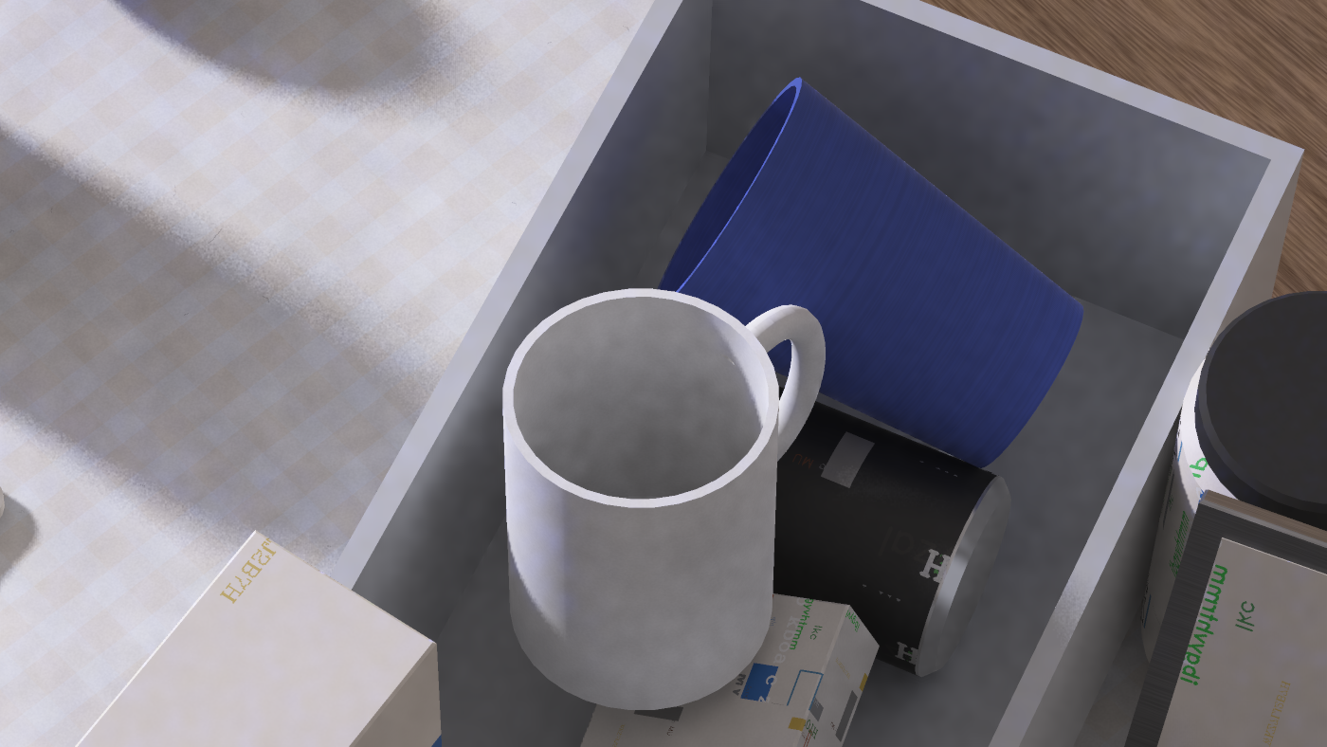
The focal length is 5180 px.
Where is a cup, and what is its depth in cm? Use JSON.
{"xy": [878, 280], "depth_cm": 153.5}
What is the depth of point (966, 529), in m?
1.55
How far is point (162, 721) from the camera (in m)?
1.27
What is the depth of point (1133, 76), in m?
2.85
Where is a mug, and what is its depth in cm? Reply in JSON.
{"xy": [648, 434], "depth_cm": 153.9}
